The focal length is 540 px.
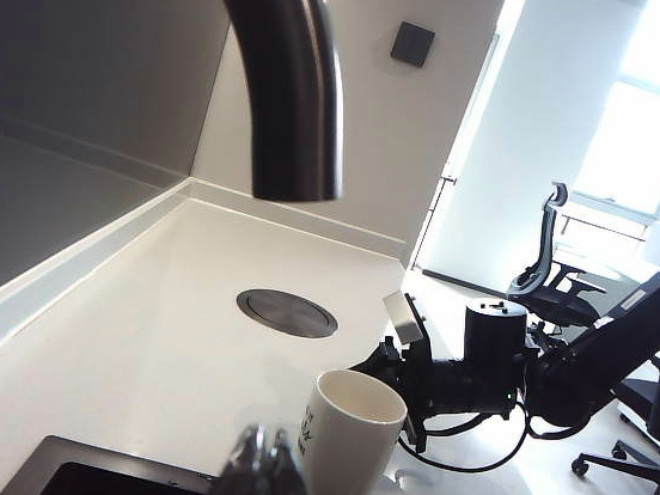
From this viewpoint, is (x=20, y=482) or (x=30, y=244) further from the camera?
(x=30, y=244)

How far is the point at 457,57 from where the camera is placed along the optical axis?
1320mm

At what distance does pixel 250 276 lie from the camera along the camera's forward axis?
0.973 m

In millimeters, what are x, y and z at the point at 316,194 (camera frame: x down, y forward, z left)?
(-13, 129, 3)

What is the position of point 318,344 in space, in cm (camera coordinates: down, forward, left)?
(14.2, 79.1, 1.7)

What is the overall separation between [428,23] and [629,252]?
4182 millimetres

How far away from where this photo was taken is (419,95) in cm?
133.8

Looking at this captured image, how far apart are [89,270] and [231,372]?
0.918 ft

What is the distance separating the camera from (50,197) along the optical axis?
2.008 feet

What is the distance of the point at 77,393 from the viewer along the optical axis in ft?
1.700

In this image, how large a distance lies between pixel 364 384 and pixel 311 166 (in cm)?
42.5

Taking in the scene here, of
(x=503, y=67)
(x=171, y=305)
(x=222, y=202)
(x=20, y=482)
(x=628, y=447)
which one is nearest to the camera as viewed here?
(x=20, y=482)

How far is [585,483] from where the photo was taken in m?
2.415

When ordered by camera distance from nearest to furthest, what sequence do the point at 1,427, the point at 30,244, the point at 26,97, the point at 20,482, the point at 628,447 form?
the point at 20,482 < the point at 1,427 < the point at 26,97 < the point at 30,244 < the point at 628,447

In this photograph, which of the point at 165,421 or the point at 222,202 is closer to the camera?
the point at 165,421

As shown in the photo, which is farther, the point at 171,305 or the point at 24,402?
the point at 171,305

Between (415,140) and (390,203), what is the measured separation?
17.2cm

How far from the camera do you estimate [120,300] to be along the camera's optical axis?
0.728 metres

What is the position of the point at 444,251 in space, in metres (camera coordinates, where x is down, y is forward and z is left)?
(0.034, 4.535, -0.951)

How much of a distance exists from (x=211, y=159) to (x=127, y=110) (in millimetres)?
574

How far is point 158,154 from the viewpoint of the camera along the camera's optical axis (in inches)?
39.52

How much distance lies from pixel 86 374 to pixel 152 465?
14.9cm

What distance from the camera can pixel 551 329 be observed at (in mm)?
3662
